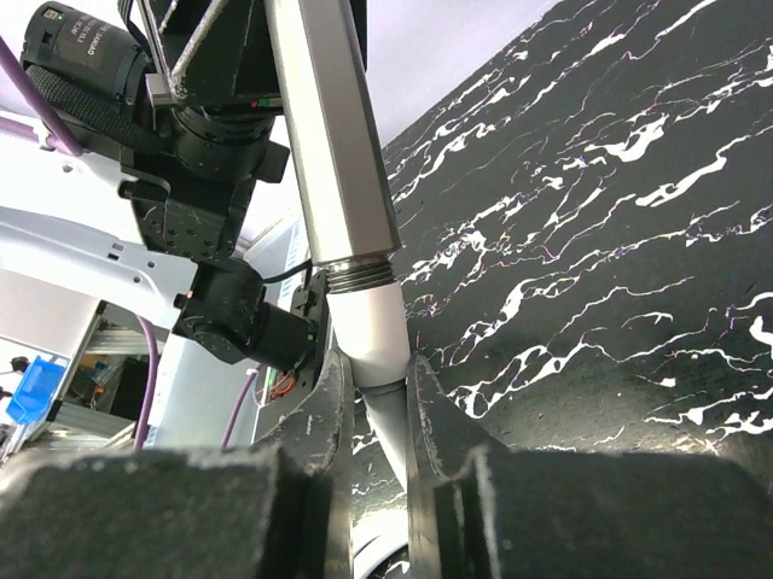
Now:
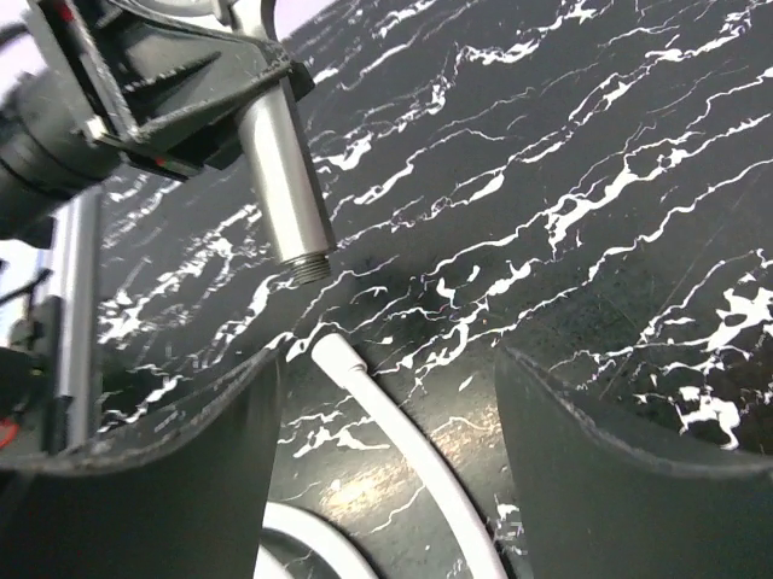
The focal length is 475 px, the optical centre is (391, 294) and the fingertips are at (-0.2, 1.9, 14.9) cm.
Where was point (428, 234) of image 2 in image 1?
[742, 254]
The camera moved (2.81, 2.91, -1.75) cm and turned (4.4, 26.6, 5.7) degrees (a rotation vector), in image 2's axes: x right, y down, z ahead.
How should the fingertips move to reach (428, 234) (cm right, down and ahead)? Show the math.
Match in image 1: (742, 254)
Lens distortion: small
Without the rotation = (742, 254) rotated by (-4.4, -26.6, -5.7) degrees = (470, 277)
Parallax in y = 277 - 234 = 43 px
Pixels from centre = 277 - 294 = -17 px
Depth = (focal length * move down - pixels from centre * move ahead) / parallax = (475 * 2.91 - (-17) * (-1.75)) / 43 = (1382.25 - 29.75) / 43 = 1352.5 / 43 = 31.5 cm
Right of the camera = (x - centre x) * depth / focal length = (428 - 391) * 31.5 / 475 = 2.5 cm
Down from the camera = (y - centre y) * depth / focal length = (234 - 294) * 31.5 / 475 = -4.0 cm
From the fingertips = (right, down, depth) - fingertips = (2.5, -4.0, 31.5) - (-0.2, 1.9, 14.9) = (2.7, -5.9, 16.6) cm
Would the fingertips close on that exact spot? no
